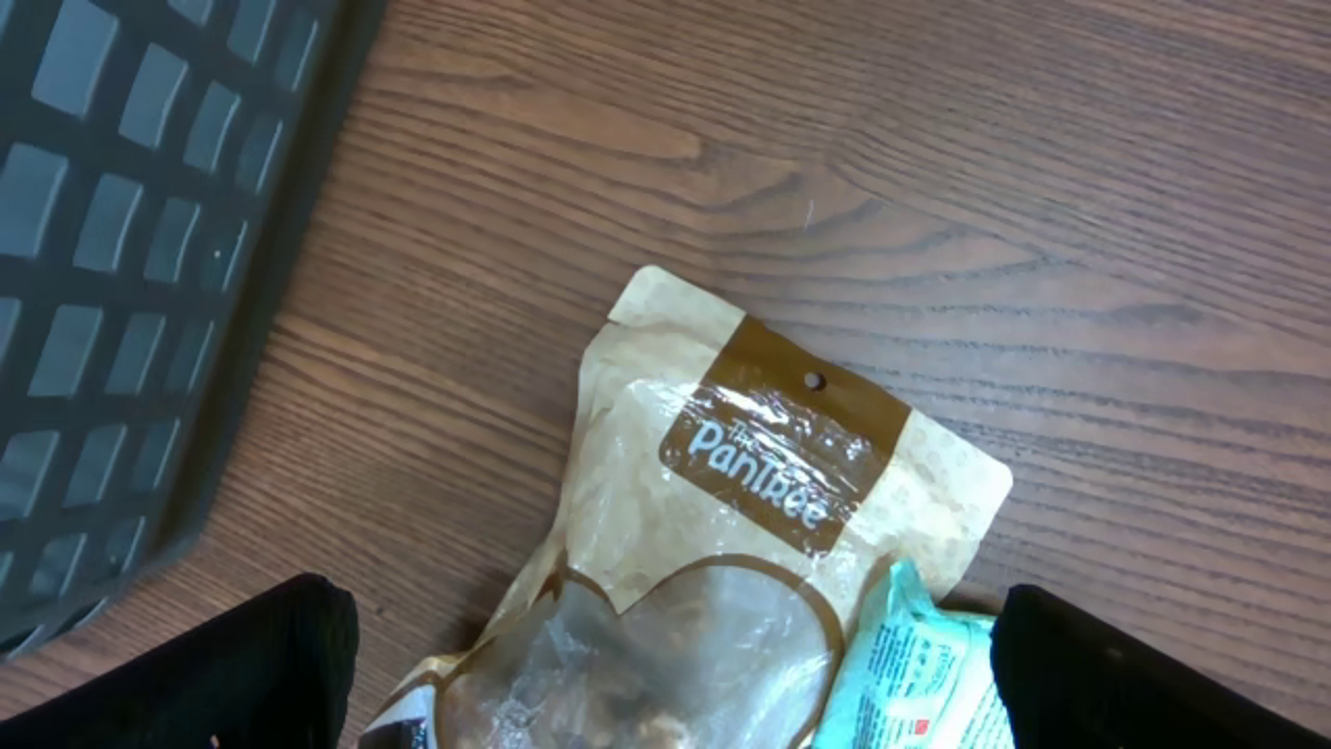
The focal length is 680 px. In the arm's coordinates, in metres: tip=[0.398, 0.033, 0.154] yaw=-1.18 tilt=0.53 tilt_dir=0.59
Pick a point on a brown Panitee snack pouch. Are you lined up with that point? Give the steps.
Brown Panitee snack pouch: pixel (764, 479)
Going straight down, the gripper lands at: (710, 498)
Error right in the image ≈ 0.018 m
Error up in the image ≈ 0.007 m
Image right, in the arm's axes = (cos(yaw), sin(yaw)) = (cos(-1.18), sin(-1.18)) = (0.381, -0.925)
Image up, in the arm's axes = (-sin(yaw), cos(yaw)) = (0.925, 0.381)
Move = error right × image right + error up × image up = 0.018 × (0.381, -0.925) + 0.007 × (0.925, 0.381) = (0.013, -0.014) m
Target = tip + move = (0.398, 0.033) + (0.013, -0.014) = (0.411, 0.019) m
Length of the move = √(0.013² + (-0.014)²) = 0.019 m
Lined up (within 0.02 m)? 0.019 < 0.02, so yes
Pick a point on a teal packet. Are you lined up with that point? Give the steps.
Teal packet: pixel (911, 700)
Going straight down, the gripper lands at: (710, 498)
Error right in the image ≈ 0.065 m
Error up in the image ≈ -0.061 m
Image right, in the arm's axes = (cos(yaw), sin(yaw)) = (cos(-1.18), sin(-1.18)) = (0.381, -0.925)
Image up, in the arm's axes = (-sin(yaw), cos(yaw)) = (0.925, 0.381)
Move = error right × image right + error up × image up = 0.065 × (0.381, -0.925) + (-0.061) × (0.925, 0.381) = (-0.032, -0.083) m
Target = tip + move = (0.398, 0.033) + (-0.032, -0.083) = (0.366, -0.050) m
Length of the move = √((-0.032)² + (-0.083)²) = 0.089 m
Lined up (within 0.02 m)? 0.089 ≥ 0.02, so no
